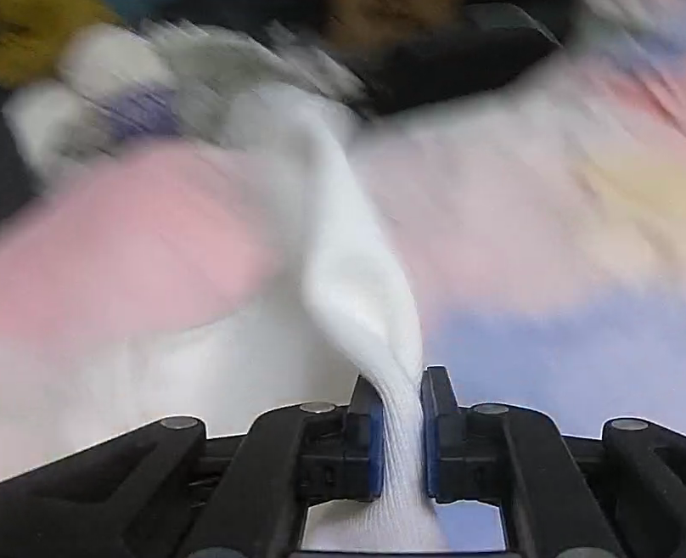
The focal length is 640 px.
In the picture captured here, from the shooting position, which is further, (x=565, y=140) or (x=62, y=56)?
(x=62, y=56)

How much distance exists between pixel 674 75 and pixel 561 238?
40.2 cm

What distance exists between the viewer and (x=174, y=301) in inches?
13.02

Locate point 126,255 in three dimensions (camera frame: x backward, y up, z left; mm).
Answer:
(-348, 12, 125)

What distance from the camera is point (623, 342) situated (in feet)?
1.108

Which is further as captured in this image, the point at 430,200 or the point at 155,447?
the point at 430,200

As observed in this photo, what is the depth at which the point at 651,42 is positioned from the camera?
760 mm

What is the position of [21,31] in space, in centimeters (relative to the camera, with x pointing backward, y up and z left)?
(-83.1, 36.7, 51.1)

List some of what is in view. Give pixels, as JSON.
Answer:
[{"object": "white garment", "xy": [359, 265]}]

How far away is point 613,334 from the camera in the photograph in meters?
0.344

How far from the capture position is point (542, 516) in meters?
0.069

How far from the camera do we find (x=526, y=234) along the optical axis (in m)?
0.412

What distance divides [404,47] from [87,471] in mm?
897

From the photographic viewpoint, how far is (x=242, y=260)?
0.367 meters

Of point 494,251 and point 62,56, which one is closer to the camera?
point 494,251

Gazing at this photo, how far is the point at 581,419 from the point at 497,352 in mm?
61

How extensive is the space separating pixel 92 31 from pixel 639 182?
0.772m

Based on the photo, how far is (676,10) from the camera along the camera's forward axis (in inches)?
29.55
